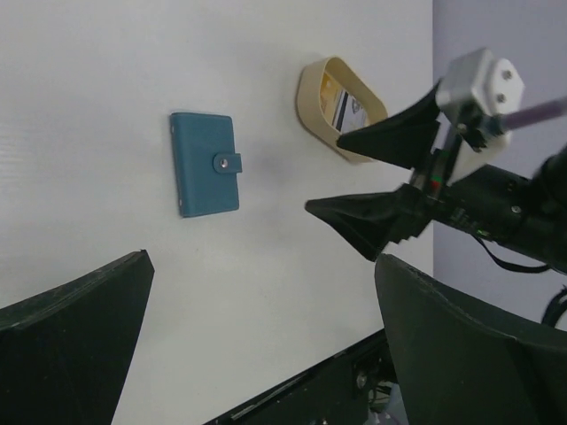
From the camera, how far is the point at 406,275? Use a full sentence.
From the lens, the point at 406,275 is about 4.6 inches away.

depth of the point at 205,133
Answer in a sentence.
The distance between the camera and the point at 205,133 comes out to 15.6 inches.

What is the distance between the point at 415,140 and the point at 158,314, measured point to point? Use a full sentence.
The distance separating the point at 415,140 and the point at 158,314 is roughly 11.5 inches.

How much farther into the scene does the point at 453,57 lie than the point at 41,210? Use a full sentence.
How much farther the point at 453,57 is than the point at 41,210 from the camera: 22.3 inches.

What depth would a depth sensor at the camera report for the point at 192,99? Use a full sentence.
Measured from the camera, the point at 192,99 is 15.8 inches away.

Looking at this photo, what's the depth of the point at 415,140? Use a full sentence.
The picture puts the point at 415,140 at a depth of 13.2 inches.

